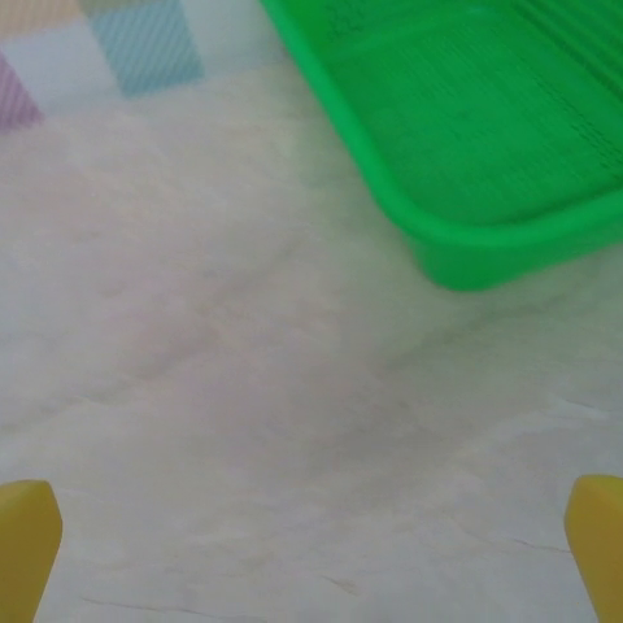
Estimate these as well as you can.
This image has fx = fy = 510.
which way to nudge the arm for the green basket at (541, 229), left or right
Right, I think.
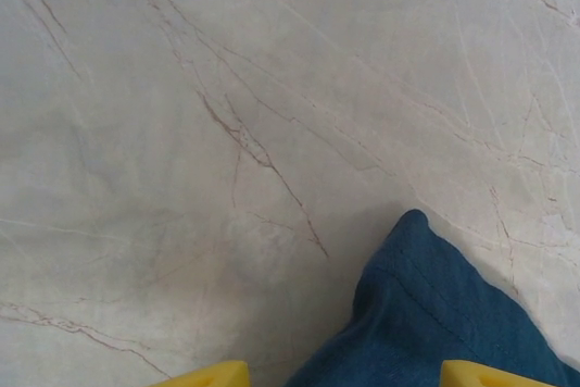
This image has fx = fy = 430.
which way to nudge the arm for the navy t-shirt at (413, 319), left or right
Right, I think.
